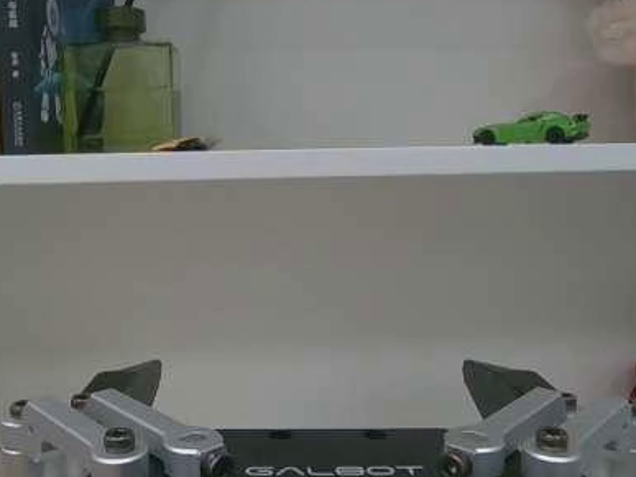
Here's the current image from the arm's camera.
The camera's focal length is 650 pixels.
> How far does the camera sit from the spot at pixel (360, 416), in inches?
Its depth is about 27.6in.
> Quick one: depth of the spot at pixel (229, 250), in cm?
About 66.1cm.
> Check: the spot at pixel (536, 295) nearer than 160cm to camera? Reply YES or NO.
YES
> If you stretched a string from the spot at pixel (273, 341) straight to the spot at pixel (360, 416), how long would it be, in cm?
I get 12.6cm.
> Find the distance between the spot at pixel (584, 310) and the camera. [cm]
71.7cm, roughly.
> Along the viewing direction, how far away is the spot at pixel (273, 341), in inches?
Approximately 26.7in.
